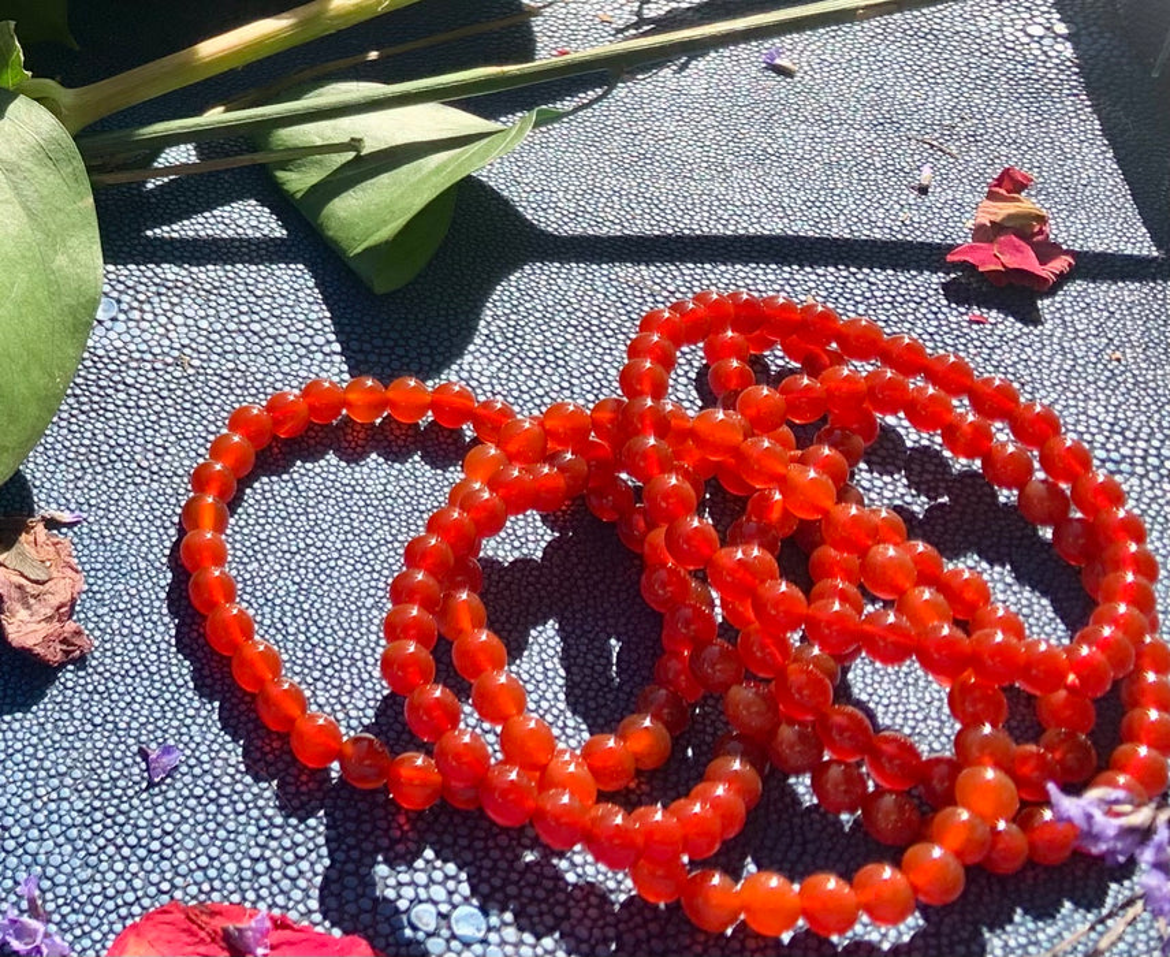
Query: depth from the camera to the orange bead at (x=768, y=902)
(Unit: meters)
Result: 0.247m
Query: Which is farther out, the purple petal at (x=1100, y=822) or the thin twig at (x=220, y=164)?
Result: The thin twig
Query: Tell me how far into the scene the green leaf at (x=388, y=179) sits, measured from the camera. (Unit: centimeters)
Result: 31.3cm
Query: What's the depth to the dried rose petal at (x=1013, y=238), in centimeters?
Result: 32.8cm
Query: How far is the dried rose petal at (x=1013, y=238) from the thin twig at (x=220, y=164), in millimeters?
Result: 126mm
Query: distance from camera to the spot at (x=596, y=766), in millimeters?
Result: 257mm
